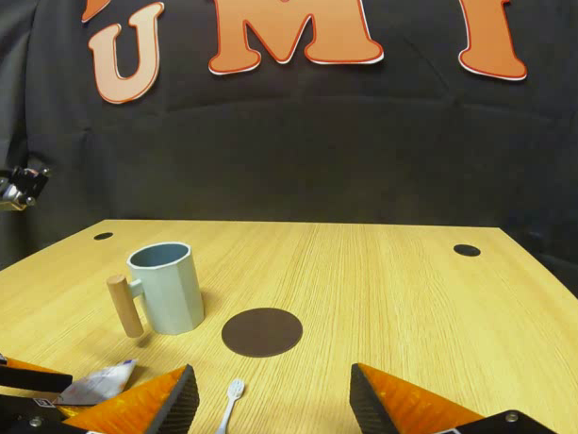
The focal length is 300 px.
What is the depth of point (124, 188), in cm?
80.1
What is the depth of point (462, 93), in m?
0.412
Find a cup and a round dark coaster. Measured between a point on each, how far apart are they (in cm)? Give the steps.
Cup: pixel (165, 285), depth ≈ 29.1 cm
Round dark coaster: pixel (261, 332), depth ≈ 31.3 cm
Difference in the image plane ≈ 11.4 cm
Depth difference = 31.3 − 29.1 = 2.2 cm
Total distance = √(difference in the image plane² + depth difference²) = √(11.4² + 2.2²) = 11.6 cm
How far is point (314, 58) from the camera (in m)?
0.484
